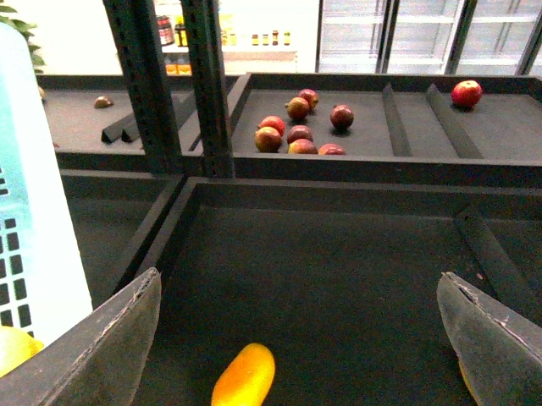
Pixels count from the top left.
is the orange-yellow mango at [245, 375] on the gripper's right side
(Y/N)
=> N.
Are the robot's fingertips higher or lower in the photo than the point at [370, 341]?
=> Higher.
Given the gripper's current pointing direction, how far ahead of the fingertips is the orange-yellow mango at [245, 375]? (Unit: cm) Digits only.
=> 19.6
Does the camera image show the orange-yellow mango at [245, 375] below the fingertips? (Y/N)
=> Y.
